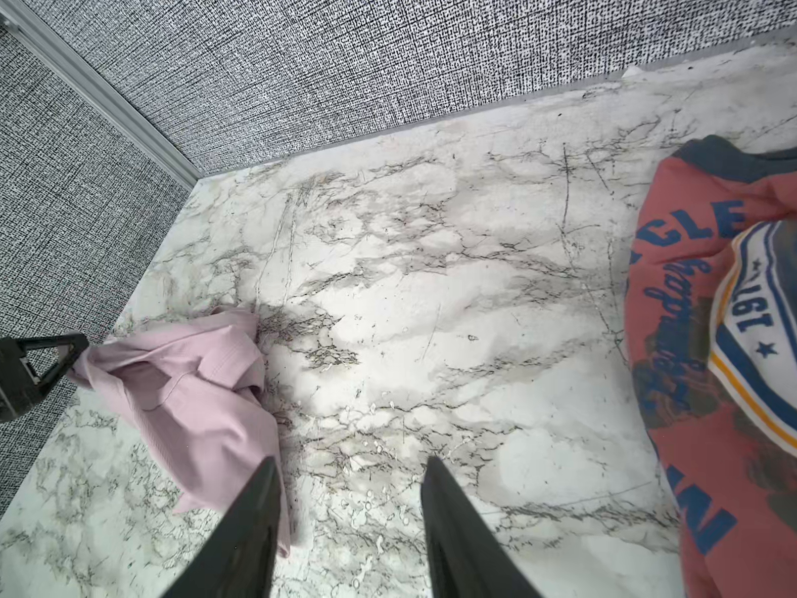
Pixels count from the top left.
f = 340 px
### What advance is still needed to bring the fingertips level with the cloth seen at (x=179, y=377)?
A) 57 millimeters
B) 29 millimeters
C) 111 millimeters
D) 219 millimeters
D) 219 millimeters

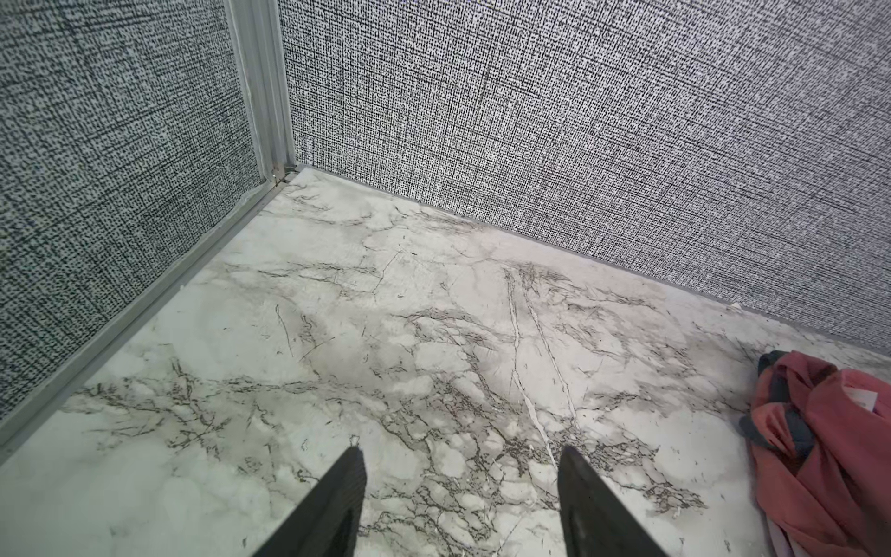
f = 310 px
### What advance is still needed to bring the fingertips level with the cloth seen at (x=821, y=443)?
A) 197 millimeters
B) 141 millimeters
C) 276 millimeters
B) 141 millimeters

